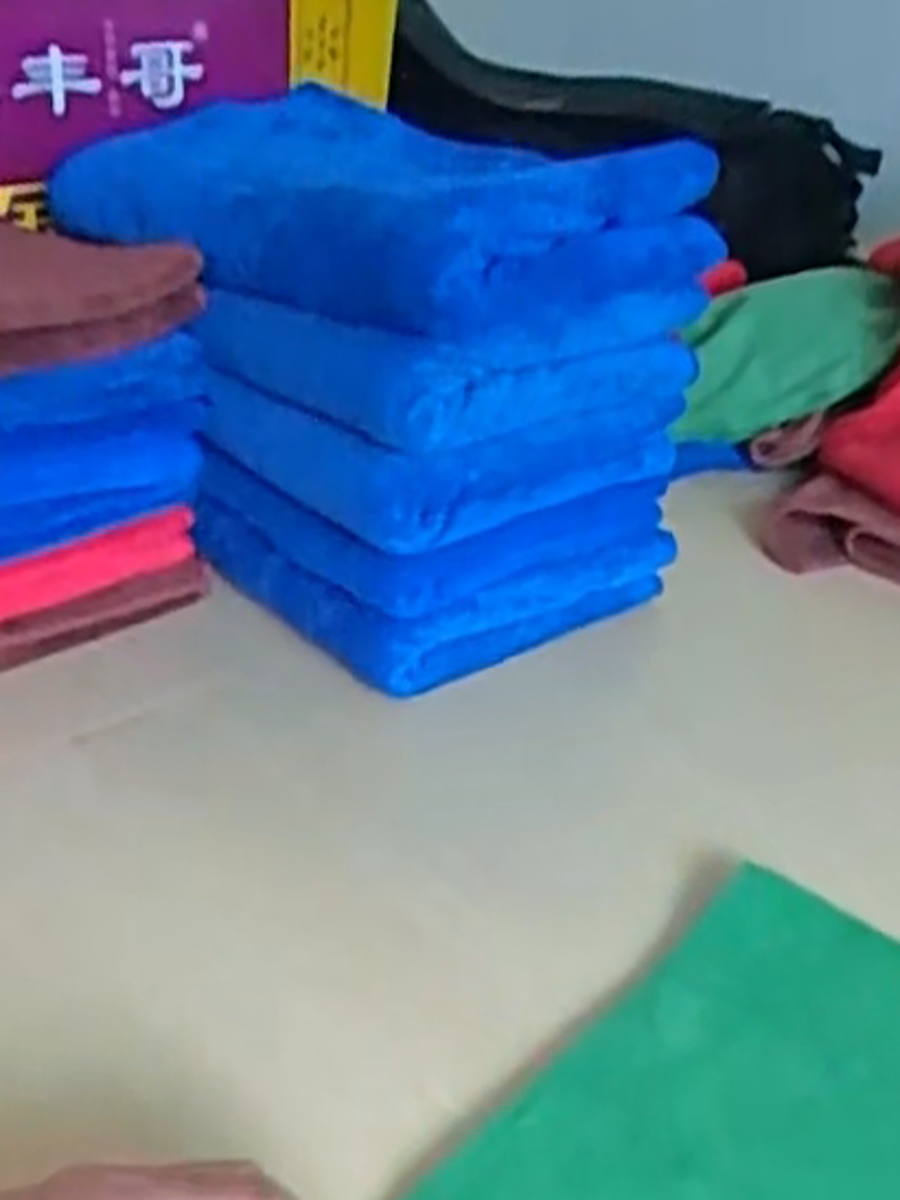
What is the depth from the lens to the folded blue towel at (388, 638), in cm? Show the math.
Edges: (200, 554), (663, 587)
True size across the line of sight ≈ 23.6 cm
Size in pixels = √((663 - 200)² + (587 - 554)²) = 464 px
Focal length ≈ 1450 px
Distance from the camera = focal length · true size / size in pixels = 1450 · 23.6 / 464 = 73.8 cm
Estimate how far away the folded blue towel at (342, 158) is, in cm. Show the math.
Edges: (59, 162), (716, 158)
True size across the line of sight ≈ 31.4 cm
Size in pixels = √((716 - 59)² + (162 - 158)²) = 657 px
Distance from the camera = focal length · true size / size in pixels = 1450 · 31.4 / 657 = 69.3 cm
